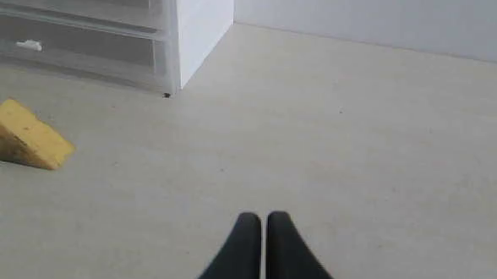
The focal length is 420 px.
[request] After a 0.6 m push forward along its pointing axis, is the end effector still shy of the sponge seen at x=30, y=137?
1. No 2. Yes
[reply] 1
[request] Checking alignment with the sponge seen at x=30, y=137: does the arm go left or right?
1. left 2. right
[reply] 1
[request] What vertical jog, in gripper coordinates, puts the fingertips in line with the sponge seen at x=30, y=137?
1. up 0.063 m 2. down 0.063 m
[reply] 2
